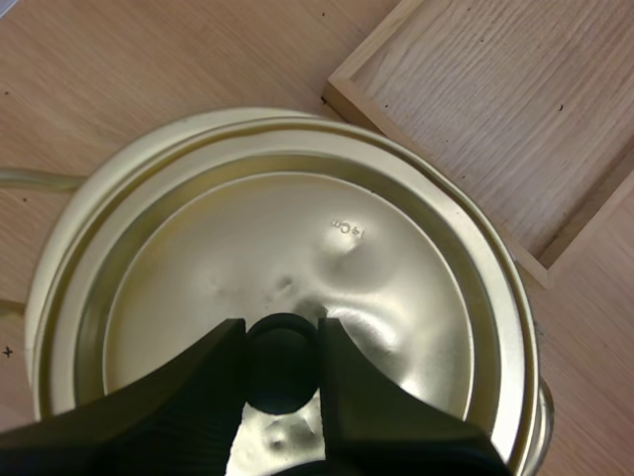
**i need the depth for the point at (121, 272)
(in cm) No need to be exact. Write numbers in words.**
fourteen centimetres

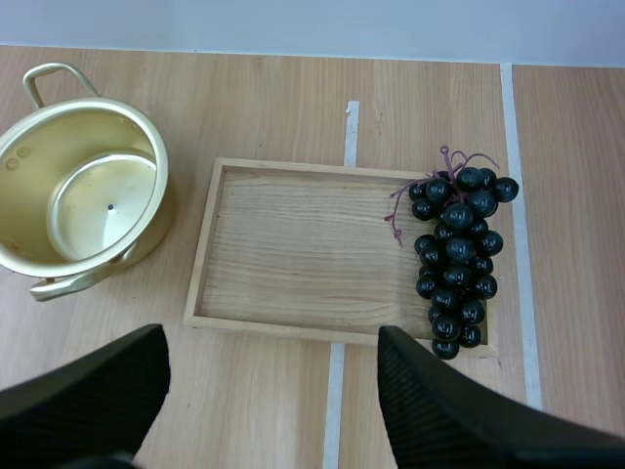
**i need the depth for the tray at (293, 244)
(in cm) No need to be exact. Write numbers in words.**
thirty-five centimetres

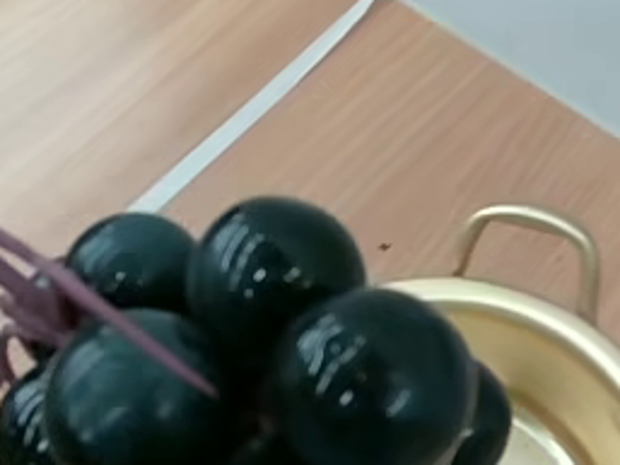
**i need the depth for the point at (546, 396)
(in cm) No need to be exact. Write numbers in words.**
thirty-two centimetres

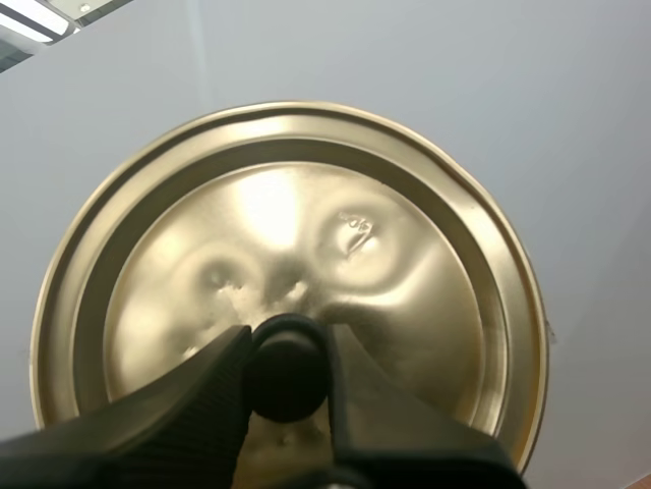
**i need the depth for the point at (615, 366)
(in cm) No need to be exact. Write numbers in words.**
forty-nine centimetres

